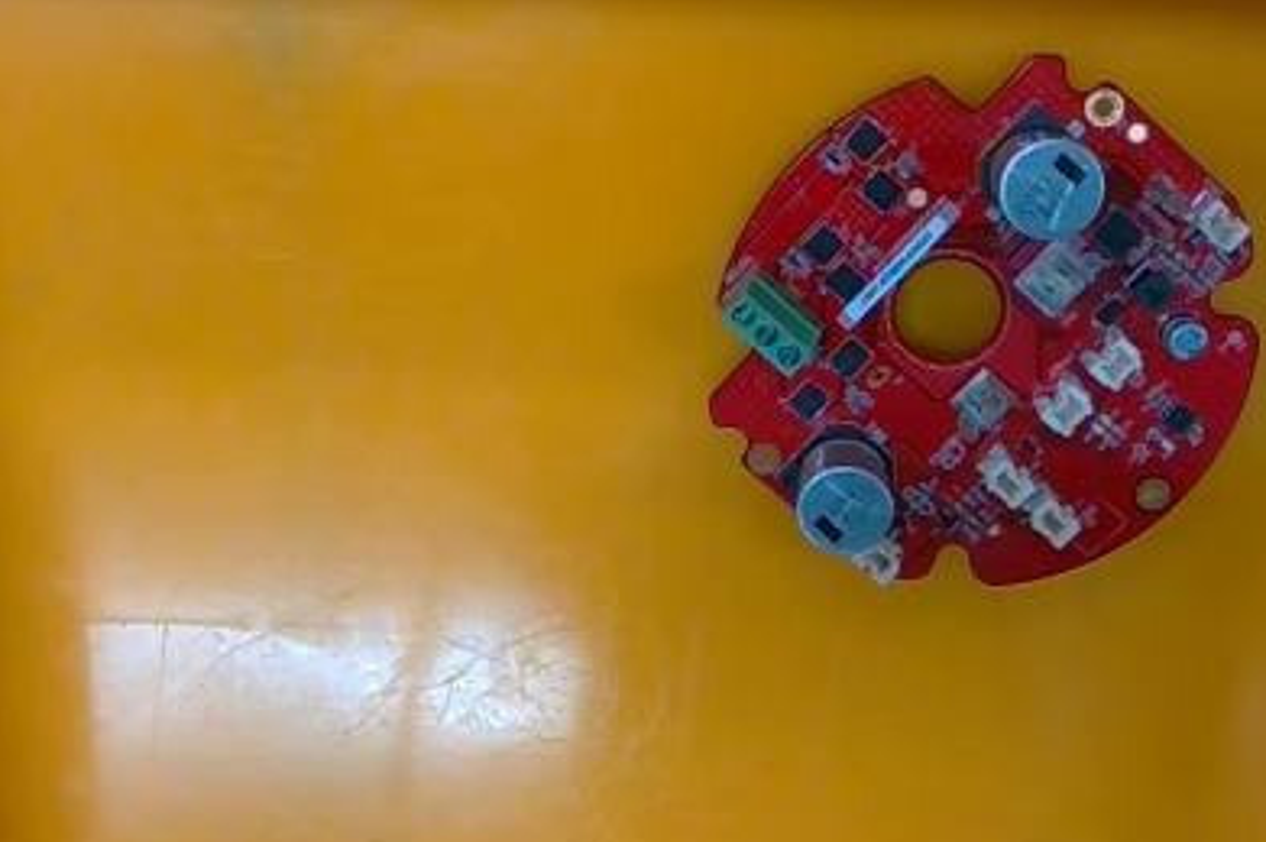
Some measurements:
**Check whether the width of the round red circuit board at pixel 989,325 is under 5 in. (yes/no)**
Yes.

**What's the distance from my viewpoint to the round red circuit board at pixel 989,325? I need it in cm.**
Roughly 22.6 cm.

